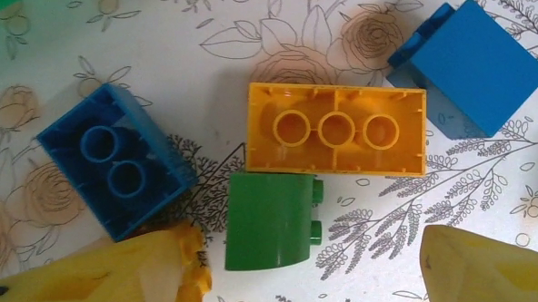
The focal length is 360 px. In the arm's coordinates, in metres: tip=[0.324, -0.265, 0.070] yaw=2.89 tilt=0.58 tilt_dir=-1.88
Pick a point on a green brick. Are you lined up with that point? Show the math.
Green brick: at (270, 219)
Spot straight below the gripper: (297, 226)
Offset right in the image ≈ -0.009 m
Offset up in the image ≈ 0.004 m
Image right, in the arm's axes = (cos(yaw), sin(yaw)) = (cos(2.89), sin(2.89)) = (-0.969, 0.249)
Image up, in the arm's axes = (-sin(yaw), cos(yaw)) = (-0.249, -0.969)
Move = offset right · image right + offset up · image up = -0.009 · (-0.969, 0.249) + 0.004 · (-0.249, -0.969) = (0.008, -0.006) m
New position = tip + move = (0.324, -0.265) + (0.008, -0.006) = (0.332, -0.271) m
Length of the move = √(0.008² + (-0.006)²) = 0.010 m
Lined up (within 0.02 m)? 0.010 < 0.02, so yes
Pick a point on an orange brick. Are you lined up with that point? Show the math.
Orange brick: at (336, 128)
Spot straight below the gripper: (297, 226)
Offset right in the image ≈ 0.015 m
Offset up in the image ≈ 0.034 m
Image right, in the arm's axes = (cos(yaw), sin(yaw)) = (cos(2.89), sin(2.89)) = (-0.969, 0.249)
Image up, in the arm's axes = (-sin(yaw), cos(yaw)) = (-0.249, -0.969)
Move = offset right · image right + offset up · image up = 0.015 · (-0.969, 0.249) + 0.034 · (-0.249, -0.969) = (-0.023, -0.029) m
New position = tip + move = (0.324, -0.265) + (-0.023, -0.029) = (0.301, -0.294) m
Length of the move = √((-0.023)² + (-0.029)²) = 0.037 m
Lined up (within 0.02 m)? 0.037 ≥ 0.02, so no
